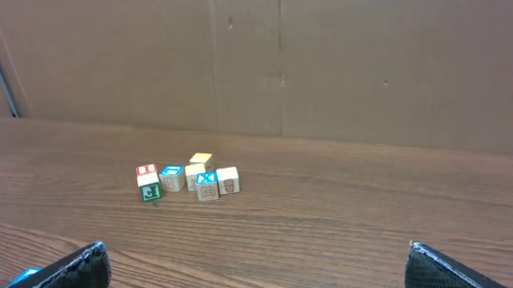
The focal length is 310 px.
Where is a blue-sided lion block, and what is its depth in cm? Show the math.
Position in the image: (206, 181)
Opposite edges: (207, 172), (207, 200)
Span in pixels = 200 - 172 = 28 px
Physical span ≈ 4.0 cm
Distance = focal length * physical span / span in pixels = 310 * 4.0 / 28 = 44.3 cm
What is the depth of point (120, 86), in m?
0.76
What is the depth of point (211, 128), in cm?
71.4
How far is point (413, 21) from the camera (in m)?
0.50
